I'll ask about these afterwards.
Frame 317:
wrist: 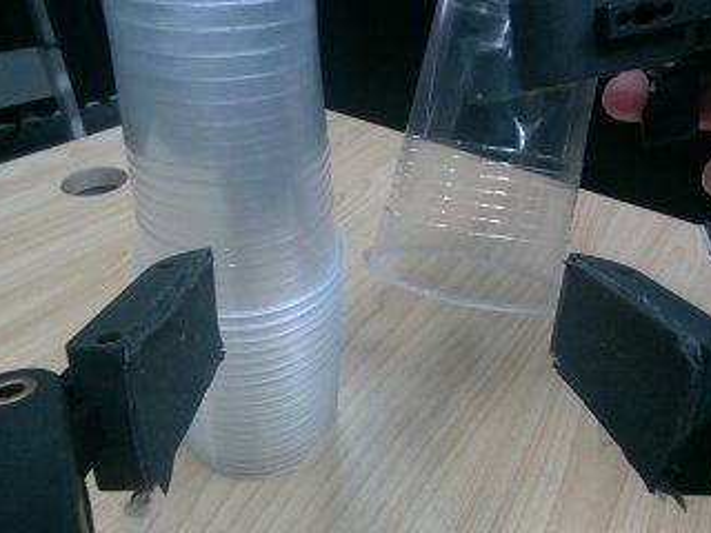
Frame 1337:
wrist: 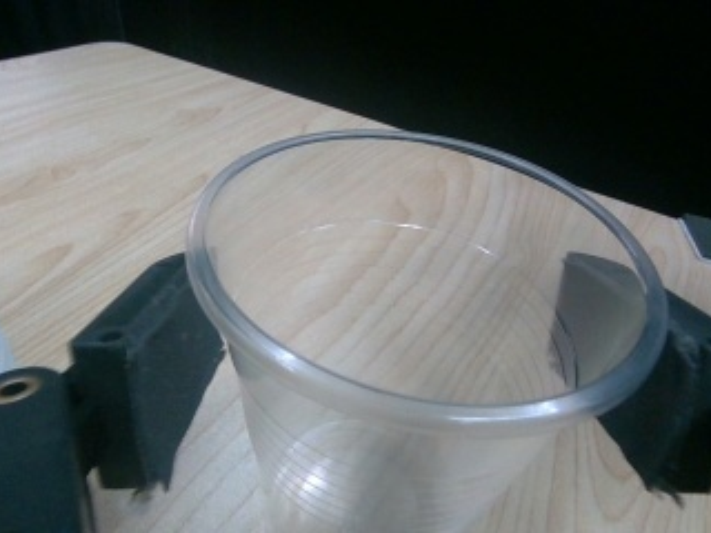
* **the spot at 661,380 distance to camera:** 8 cm
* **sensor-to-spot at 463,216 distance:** 14 cm
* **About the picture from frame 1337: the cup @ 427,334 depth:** 19 cm
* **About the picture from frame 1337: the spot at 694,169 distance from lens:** 49 cm
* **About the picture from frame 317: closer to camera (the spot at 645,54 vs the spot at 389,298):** the spot at 645,54
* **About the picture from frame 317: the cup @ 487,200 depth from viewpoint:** 14 cm
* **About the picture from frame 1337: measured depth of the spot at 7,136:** 28 cm
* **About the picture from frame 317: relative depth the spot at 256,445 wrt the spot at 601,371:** 9 cm
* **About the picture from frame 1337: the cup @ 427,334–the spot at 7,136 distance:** 27 cm
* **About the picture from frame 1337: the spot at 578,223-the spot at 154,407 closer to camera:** the spot at 154,407
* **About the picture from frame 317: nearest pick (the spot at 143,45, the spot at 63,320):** the spot at 143,45
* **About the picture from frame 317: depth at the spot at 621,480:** 20 cm
